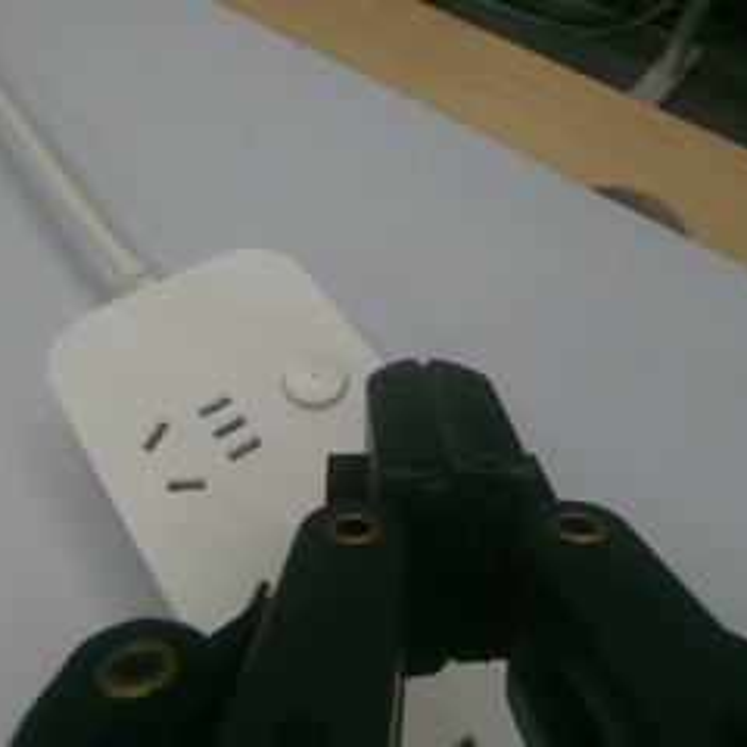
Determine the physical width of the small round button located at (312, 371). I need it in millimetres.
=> 14 mm
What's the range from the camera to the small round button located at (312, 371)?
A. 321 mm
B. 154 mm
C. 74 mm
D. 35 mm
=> B
